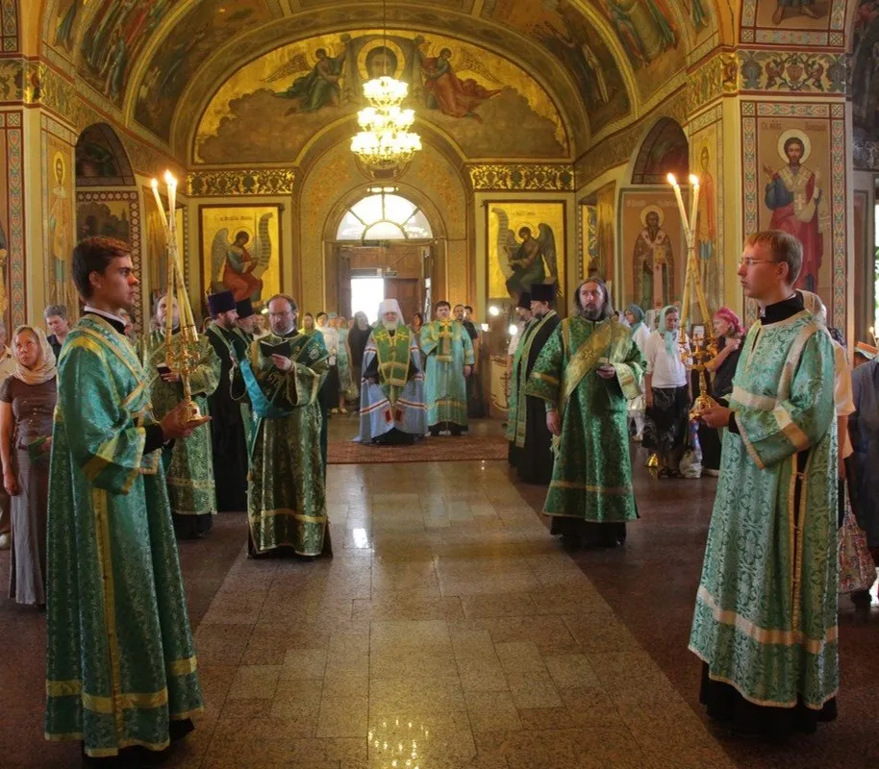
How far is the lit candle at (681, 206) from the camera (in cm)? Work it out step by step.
Opposite edges: (690, 175), (690, 240)
Real size ≈ 25.2 cm
Apparent size = 240 - 175 = 65 px
Focal length ≈ 990 px
Distance from the camera = focal length * real size / apparent size = 990 * 25.2 / 65 = 383.8 cm
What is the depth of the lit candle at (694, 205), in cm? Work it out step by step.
Opposite edges: (692, 174), (695, 237)
Real size ≈ 22.1 cm
Apparent size = sqrt((695 - 692)^2 + (237 - 174)^2) = 63 px
Distance from the camera = focal length * real size / apparent size = 990 * 22.1 / 63 = 347.3 cm
